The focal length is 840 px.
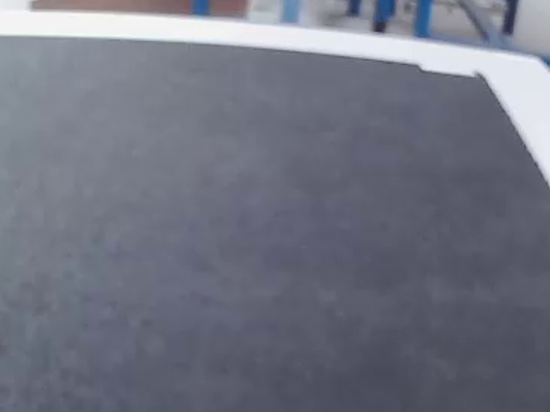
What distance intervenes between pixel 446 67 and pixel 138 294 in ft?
2.056

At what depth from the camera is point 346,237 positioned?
1.861ft

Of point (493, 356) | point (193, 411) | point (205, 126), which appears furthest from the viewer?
point (205, 126)

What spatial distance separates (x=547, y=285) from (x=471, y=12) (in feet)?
11.166

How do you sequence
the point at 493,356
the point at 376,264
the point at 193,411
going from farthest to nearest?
the point at 376,264 → the point at 493,356 → the point at 193,411

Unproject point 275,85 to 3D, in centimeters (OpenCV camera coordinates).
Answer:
(0.0, -12.4, 85.1)

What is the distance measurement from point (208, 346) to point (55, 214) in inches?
7.12

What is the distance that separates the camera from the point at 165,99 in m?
0.787

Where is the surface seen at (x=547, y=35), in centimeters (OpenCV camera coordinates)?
(144.1, -93.6, 415.1)

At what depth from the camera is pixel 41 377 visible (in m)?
0.402

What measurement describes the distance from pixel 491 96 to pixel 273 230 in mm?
439

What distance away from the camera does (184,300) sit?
1.571ft

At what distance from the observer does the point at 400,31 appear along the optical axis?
3.636 meters

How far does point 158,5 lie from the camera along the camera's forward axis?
3199 mm

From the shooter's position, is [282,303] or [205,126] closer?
[282,303]

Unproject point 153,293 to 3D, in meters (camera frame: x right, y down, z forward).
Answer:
(-0.071, 0.050, 0.482)

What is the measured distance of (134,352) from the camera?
1.409 ft

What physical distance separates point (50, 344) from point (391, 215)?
0.277m

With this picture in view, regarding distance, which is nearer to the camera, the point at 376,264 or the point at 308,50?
the point at 376,264

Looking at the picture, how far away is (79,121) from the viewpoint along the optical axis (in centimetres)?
71.8

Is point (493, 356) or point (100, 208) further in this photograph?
point (100, 208)

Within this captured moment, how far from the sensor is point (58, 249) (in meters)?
0.519

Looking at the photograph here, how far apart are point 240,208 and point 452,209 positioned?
0.161 meters
